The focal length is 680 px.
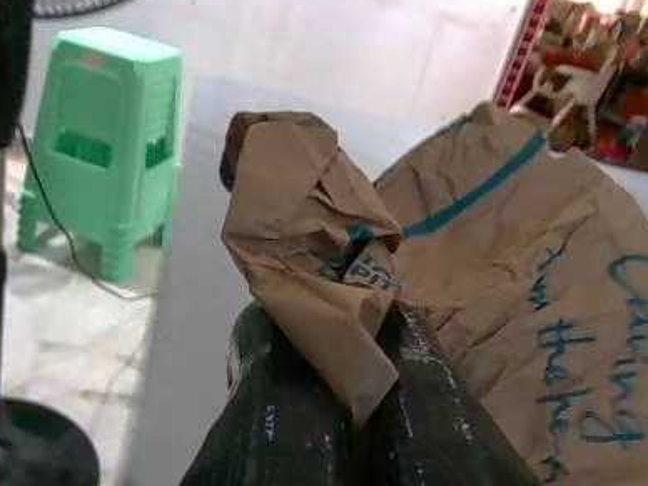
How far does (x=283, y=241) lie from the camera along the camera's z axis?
0.087 m

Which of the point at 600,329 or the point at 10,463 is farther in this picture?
the point at 10,463

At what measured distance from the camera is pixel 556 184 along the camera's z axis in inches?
4.94

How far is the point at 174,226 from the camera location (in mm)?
483

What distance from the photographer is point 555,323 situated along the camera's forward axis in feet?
0.383

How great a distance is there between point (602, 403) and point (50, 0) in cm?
75.9

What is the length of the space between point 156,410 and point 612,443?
0.784 feet

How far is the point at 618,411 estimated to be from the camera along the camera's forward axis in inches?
4.38

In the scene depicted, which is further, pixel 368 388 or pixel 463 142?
pixel 463 142

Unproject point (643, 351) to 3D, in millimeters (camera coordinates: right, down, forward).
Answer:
(53, 18, 115)

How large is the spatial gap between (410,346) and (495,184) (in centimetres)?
6.5

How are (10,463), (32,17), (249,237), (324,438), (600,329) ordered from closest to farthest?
(324,438) → (249,237) → (600,329) → (32,17) → (10,463)

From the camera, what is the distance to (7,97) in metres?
0.778

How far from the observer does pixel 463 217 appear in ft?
0.417

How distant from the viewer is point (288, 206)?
0.088m

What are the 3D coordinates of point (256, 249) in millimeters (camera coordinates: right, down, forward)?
(-9, 1, 86)

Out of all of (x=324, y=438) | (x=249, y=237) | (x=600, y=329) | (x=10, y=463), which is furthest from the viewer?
(x=10, y=463)

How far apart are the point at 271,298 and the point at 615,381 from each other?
0.228 ft

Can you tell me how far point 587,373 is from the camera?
0.114m

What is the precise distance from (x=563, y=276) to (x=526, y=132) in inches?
1.09

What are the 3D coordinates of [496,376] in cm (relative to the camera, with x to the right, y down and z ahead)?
(2.8, 2.2, 11.0)

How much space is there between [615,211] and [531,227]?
0.046 ft

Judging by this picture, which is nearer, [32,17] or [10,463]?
[32,17]
